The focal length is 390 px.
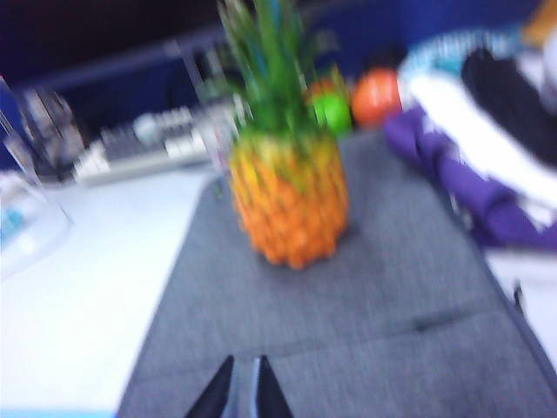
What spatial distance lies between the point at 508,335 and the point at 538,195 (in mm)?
127

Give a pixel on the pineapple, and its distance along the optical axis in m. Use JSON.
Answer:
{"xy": [289, 196], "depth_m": 0.307}

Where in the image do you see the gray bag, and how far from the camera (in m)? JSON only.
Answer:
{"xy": [365, 305], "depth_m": 0.297}

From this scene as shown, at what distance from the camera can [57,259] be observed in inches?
20.94

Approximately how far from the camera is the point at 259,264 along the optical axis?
0.372 metres

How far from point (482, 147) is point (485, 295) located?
0.168 meters

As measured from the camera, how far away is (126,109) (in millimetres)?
833

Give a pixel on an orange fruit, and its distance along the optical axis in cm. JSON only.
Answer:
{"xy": [376, 97], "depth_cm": 51.6}

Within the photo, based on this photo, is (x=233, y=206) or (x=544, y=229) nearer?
(x=544, y=229)

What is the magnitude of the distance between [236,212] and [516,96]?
12.99 inches

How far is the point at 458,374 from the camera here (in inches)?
9.21

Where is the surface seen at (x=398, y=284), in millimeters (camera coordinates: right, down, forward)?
(88, 59, 304)

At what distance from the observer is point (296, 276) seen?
0.345 m

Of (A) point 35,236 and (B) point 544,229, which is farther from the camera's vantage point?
(A) point 35,236

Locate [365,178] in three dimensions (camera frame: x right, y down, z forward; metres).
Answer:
(0.091, -0.032, 0.435)

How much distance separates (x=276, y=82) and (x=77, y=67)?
0.505m

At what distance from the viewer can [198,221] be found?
1.549ft

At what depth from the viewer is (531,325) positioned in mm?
268

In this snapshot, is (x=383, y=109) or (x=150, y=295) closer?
(x=150, y=295)

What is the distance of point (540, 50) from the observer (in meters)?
0.526
